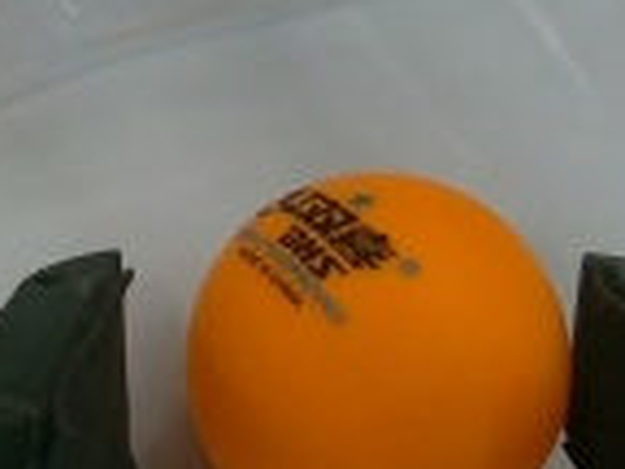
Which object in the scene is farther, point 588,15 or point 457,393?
point 588,15

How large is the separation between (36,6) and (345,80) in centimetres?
4.8

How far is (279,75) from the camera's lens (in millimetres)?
142

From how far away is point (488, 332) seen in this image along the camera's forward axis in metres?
0.073

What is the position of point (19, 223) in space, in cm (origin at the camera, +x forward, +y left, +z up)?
(12.3, 3.9, 0.1)

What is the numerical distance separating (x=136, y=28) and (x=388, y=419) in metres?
0.090

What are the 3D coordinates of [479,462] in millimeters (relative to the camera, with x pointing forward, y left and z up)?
(73, -13, -18)

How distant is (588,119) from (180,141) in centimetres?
6.2

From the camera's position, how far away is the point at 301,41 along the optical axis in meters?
0.146

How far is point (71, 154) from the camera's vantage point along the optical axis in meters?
0.130

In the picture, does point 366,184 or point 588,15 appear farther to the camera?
point 588,15

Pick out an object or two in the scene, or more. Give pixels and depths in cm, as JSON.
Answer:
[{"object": "orange ping-pong ball", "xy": [375, 371], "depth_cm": 7.0}]

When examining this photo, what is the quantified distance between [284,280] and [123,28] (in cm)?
8.0

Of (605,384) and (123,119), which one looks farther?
(123,119)

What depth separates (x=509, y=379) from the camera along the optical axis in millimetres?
74

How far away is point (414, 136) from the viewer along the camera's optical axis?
140mm

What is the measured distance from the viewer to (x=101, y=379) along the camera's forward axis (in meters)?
0.081

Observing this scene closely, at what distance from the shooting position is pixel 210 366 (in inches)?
3.03
